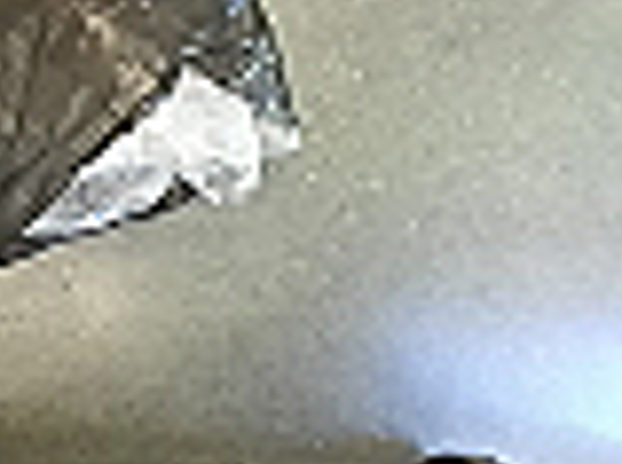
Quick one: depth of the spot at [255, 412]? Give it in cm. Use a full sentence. The range from the camera to the spot at [255, 412] is 77.3 centimeters.
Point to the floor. [570, 208]
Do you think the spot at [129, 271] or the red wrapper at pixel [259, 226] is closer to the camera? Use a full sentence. I'd need a view that shows the red wrapper, and this one doesn't.
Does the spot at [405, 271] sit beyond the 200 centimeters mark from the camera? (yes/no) no
